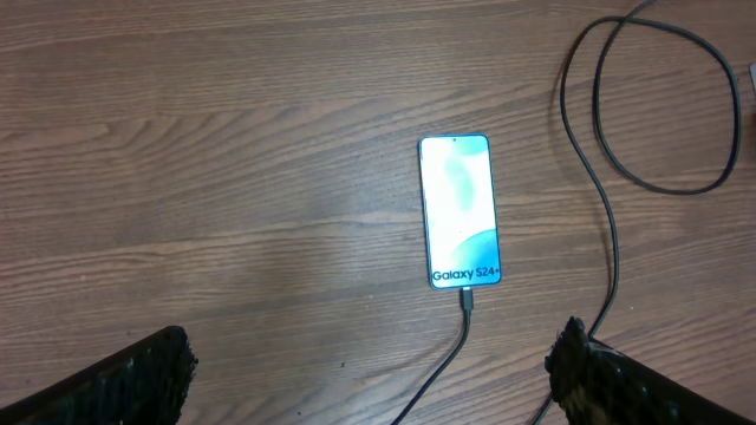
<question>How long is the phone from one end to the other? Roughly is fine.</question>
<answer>16 cm</answer>
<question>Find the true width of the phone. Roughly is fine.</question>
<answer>7 cm</answer>
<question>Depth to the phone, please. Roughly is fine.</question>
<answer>40 cm</answer>
